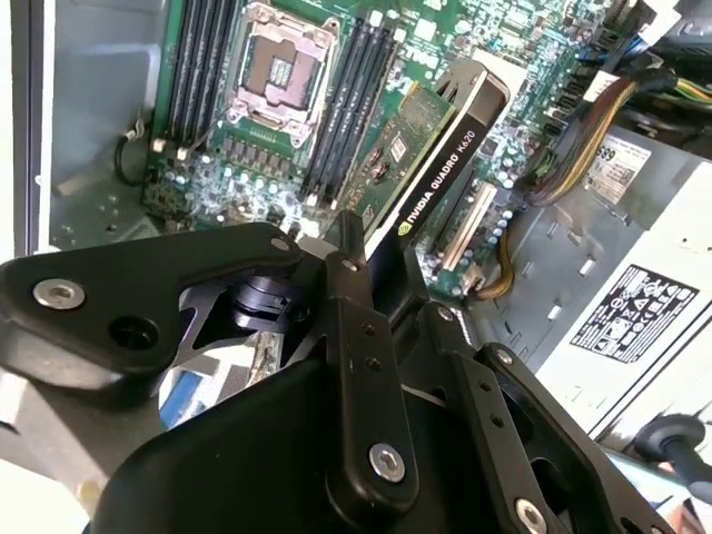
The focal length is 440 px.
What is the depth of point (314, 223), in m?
0.405
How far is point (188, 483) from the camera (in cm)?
5.5
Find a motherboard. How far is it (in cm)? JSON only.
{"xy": [280, 91], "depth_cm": 35.2}
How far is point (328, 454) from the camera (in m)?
0.067
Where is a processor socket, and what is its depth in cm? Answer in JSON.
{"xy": [283, 63], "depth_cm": 34.2}
